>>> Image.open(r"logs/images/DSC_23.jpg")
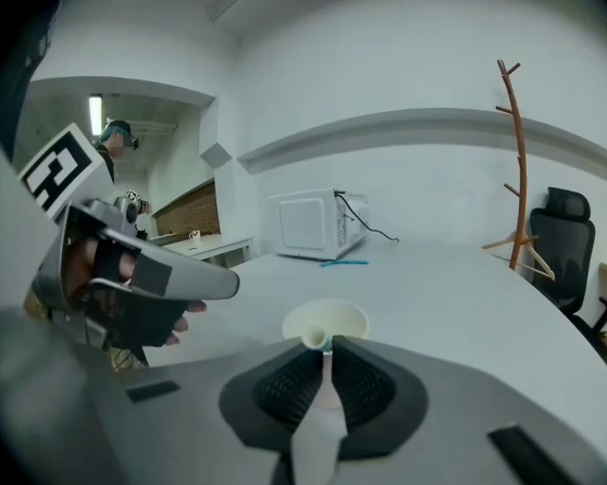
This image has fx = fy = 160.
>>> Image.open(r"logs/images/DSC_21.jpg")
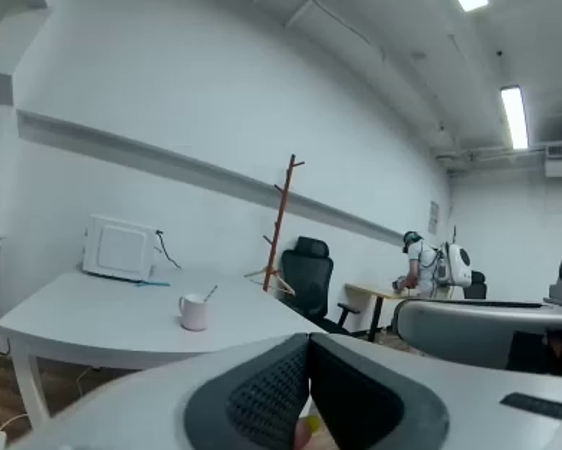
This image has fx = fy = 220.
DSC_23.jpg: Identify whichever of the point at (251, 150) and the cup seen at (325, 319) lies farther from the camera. point at (251, 150)
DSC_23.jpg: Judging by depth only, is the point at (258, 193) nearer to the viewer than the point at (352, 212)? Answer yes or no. no
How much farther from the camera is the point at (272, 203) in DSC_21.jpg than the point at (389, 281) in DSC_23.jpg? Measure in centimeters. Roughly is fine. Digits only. 146
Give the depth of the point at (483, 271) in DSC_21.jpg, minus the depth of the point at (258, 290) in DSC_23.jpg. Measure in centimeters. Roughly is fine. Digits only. 236
